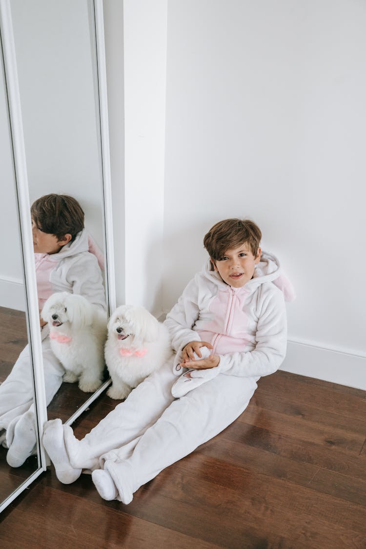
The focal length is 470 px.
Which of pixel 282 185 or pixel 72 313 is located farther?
pixel 282 185

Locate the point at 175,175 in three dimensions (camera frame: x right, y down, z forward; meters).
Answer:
(-0.03, -0.42, 2.01)

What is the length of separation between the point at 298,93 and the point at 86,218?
0.90m

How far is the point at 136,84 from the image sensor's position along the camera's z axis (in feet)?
5.46

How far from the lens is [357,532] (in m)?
1.29

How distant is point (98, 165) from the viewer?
1.62m

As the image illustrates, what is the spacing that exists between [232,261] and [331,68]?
2.51 ft

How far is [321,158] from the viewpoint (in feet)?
5.76

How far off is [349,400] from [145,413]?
83 cm

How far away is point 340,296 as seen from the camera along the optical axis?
6.14 feet

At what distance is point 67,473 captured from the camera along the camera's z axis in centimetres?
137

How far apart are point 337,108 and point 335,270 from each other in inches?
23.7

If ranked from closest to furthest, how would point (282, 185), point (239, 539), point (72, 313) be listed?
point (239, 539), point (72, 313), point (282, 185)

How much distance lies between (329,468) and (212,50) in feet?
5.07

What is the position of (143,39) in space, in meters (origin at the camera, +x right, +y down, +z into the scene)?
(-0.14, -0.83, 1.66)

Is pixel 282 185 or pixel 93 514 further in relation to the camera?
pixel 282 185

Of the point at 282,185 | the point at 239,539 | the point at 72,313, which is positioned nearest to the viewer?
the point at 239,539

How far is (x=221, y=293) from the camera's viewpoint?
184cm

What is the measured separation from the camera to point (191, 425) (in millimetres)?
1497

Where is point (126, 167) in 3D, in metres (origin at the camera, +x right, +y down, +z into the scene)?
(-0.20, -0.38, 1.67)

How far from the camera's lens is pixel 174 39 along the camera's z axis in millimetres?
1845

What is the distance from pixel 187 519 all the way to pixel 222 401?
42 cm
